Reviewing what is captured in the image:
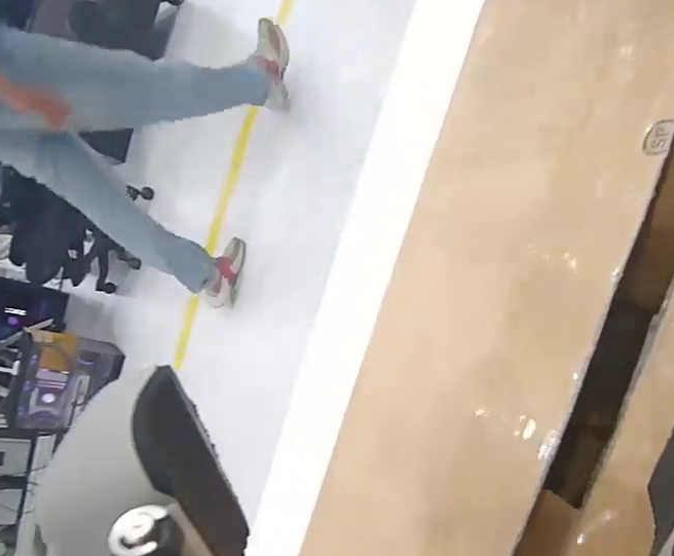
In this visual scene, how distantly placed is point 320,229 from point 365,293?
1.247 meters

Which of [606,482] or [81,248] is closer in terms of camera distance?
[606,482]

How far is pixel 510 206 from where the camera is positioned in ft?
0.624

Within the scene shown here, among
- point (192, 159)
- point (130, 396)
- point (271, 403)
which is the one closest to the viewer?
point (130, 396)

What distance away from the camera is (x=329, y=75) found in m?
1.962

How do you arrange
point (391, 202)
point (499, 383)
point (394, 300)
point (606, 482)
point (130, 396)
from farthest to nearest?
point (391, 202) > point (394, 300) > point (499, 383) > point (606, 482) > point (130, 396)

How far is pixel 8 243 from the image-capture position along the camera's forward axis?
3341mm

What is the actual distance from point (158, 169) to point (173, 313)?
3.480 ft

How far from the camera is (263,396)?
5.640ft

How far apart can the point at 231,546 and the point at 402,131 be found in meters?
0.479

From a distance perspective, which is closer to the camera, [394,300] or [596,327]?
[596,327]

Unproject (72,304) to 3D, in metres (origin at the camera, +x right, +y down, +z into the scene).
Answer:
(-1.889, 0.211, 3.911)

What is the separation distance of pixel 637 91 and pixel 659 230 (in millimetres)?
50

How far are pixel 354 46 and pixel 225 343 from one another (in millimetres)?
1175

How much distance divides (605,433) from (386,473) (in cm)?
9.5

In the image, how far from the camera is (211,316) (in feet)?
7.155

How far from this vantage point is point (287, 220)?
191.3cm

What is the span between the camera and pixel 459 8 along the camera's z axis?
0.509m

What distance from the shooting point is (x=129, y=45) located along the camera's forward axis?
11.401ft

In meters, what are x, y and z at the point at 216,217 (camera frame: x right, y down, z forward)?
(-0.523, -0.255, 2.397)

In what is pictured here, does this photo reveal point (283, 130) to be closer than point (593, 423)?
No

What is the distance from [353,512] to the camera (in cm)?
20.7

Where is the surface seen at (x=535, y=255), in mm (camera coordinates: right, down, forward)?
(72, -9, 175)
